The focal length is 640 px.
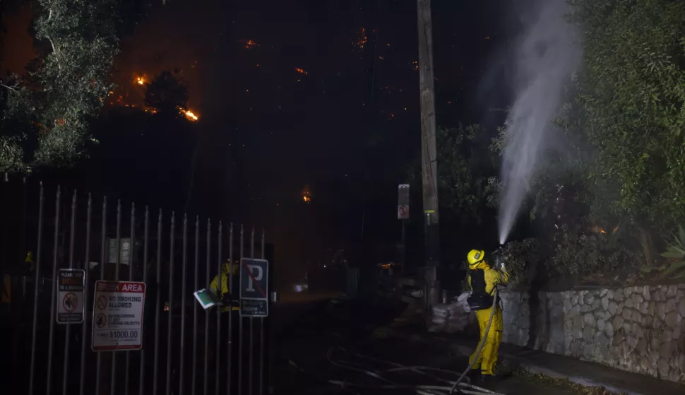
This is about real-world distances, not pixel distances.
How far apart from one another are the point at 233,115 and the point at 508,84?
65.6 ft

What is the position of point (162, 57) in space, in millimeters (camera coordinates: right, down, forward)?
(-8444, -6569, 30172)

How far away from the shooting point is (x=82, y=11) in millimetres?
11578

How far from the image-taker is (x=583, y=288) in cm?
1060

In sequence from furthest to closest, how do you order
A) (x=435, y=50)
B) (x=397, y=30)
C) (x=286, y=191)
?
(x=286, y=191), (x=397, y=30), (x=435, y=50)

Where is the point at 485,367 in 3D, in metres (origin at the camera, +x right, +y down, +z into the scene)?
(2.13, 2.53, 9.55)

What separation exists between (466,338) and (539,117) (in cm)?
469

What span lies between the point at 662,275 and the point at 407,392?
4.33 meters

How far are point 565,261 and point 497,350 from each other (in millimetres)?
3800

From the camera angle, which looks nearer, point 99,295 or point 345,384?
point 99,295

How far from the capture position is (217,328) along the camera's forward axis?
20.2 ft

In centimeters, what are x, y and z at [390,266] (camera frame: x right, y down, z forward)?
(171, 245, 2270)

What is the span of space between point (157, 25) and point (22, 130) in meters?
21.2

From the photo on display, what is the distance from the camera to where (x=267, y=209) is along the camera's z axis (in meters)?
40.3

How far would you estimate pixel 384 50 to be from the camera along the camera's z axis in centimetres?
2573

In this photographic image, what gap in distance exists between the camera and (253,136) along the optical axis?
36.4 meters

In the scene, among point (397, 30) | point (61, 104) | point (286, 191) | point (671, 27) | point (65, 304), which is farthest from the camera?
point (286, 191)

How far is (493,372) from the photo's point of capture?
958 cm

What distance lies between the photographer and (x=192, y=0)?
1369 inches

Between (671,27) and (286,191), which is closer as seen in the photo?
(671,27)

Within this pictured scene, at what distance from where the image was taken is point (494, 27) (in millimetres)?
19281

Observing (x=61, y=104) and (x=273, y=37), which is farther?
(x=273, y=37)

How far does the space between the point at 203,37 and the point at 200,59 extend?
118 cm
